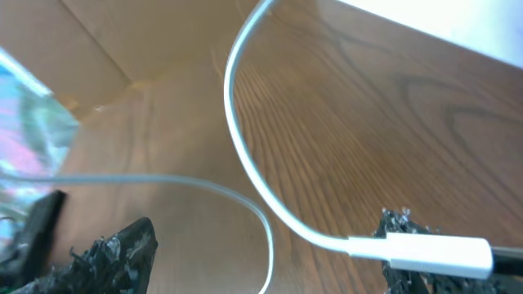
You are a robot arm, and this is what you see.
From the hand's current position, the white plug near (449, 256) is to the right.
